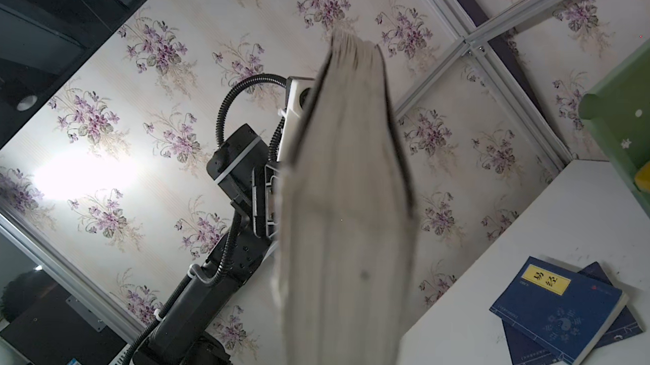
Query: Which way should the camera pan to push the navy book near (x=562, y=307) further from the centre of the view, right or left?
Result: left
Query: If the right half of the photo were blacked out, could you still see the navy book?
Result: no
